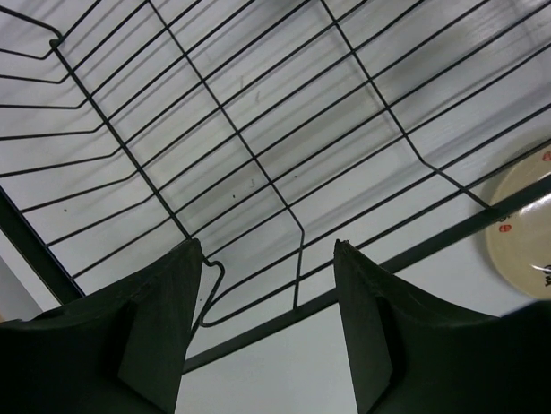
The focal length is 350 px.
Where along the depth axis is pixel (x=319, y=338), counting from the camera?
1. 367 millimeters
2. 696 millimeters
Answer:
1.
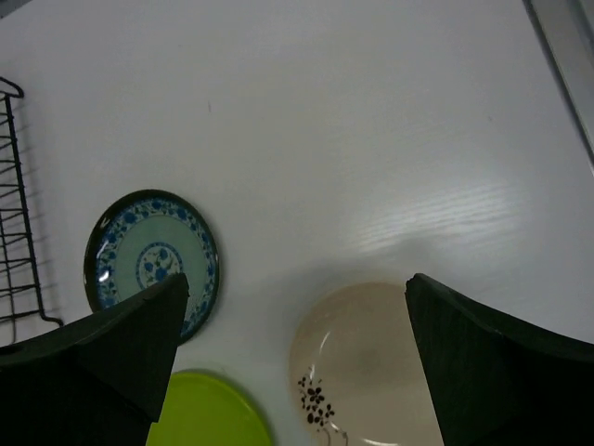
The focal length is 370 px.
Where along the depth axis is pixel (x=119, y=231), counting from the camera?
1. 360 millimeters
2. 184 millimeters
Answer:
1.
